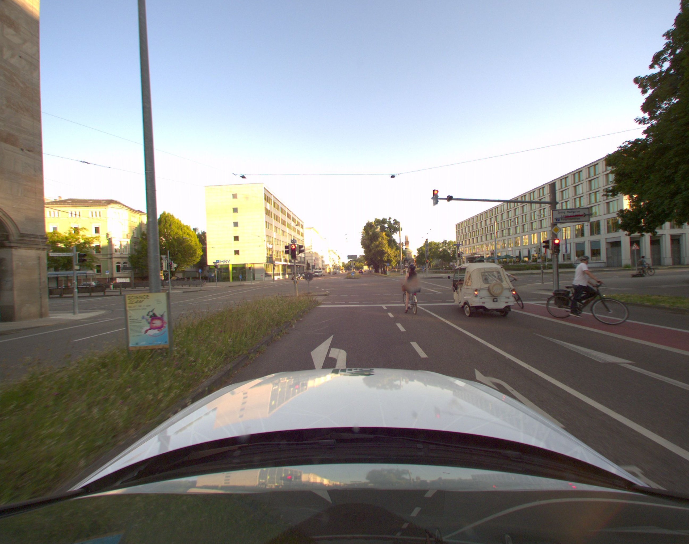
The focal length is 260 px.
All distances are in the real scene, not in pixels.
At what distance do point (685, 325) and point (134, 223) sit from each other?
75.7 meters

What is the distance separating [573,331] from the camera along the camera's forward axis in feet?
20.1

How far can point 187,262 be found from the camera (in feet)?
194

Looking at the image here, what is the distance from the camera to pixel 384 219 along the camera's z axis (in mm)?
73501

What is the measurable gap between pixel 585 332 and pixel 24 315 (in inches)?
809

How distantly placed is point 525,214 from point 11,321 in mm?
98930

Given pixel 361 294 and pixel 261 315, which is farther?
pixel 361 294

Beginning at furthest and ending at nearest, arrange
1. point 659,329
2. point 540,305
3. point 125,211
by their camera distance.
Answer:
1. point 125,211
2. point 540,305
3. point 659,329

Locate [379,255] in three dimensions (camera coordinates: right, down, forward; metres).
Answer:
(7.71, -3.68, 66.26)

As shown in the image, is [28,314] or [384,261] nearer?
[28,314]

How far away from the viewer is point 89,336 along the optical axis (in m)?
7.92

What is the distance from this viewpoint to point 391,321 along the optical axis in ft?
25.6

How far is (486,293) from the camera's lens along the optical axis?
26.2 ft

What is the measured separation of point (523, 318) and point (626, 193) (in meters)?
14.9

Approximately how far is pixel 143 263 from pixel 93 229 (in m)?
12.8

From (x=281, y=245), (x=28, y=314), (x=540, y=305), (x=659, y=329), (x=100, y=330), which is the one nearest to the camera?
(x=659, y=329)

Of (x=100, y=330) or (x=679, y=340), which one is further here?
(x=100, y=330)

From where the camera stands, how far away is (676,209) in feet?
36.8

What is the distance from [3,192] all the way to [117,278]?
51.3 meters

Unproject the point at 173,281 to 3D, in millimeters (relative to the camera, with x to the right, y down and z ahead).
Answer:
(-26254, 1621, 38560)

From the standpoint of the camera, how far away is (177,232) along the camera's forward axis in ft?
178

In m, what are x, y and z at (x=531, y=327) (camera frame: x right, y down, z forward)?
(4.69, 1.44, 6.62)

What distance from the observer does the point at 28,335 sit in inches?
346
